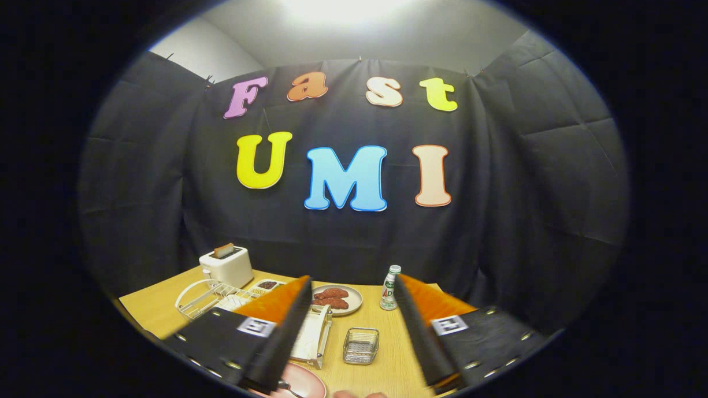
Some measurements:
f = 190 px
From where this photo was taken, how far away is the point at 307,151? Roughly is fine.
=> I'd say 78 cm.
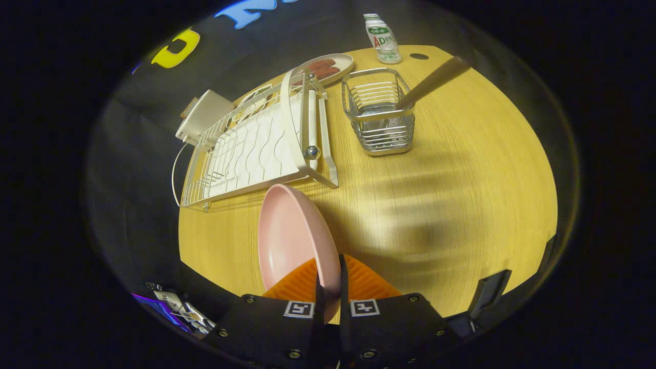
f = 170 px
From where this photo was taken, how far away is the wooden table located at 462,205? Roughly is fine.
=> I'd say 16 cm.
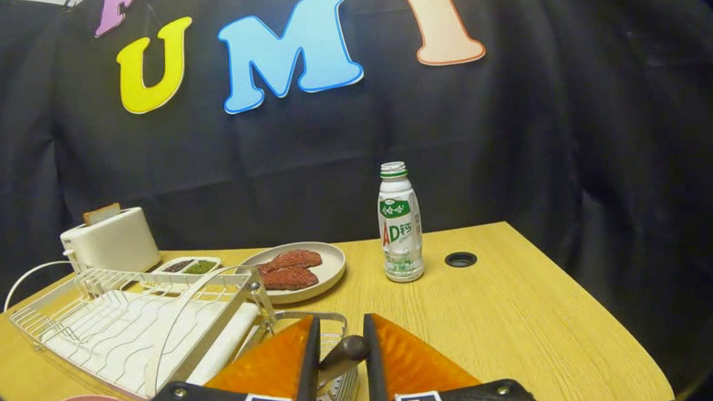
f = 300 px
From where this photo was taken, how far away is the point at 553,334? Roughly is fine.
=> I'd say 24 cm.
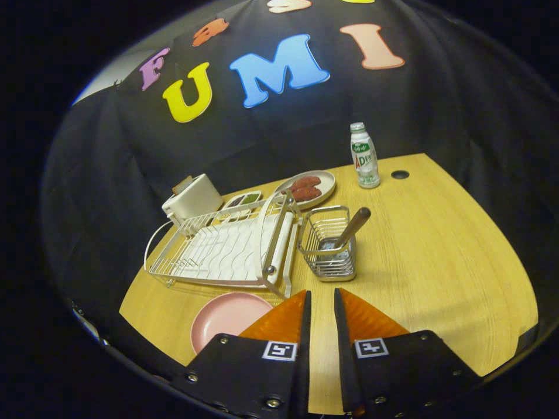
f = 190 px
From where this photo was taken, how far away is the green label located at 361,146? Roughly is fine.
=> I'd say 40 cm.
